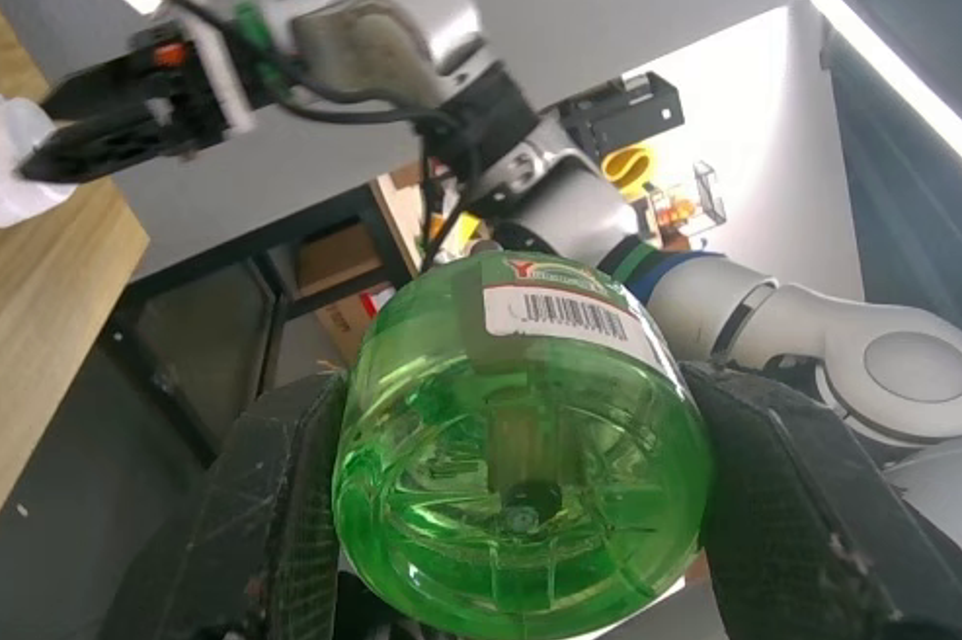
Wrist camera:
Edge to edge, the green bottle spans 4.0cm.
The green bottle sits 8.5cm from the camera.
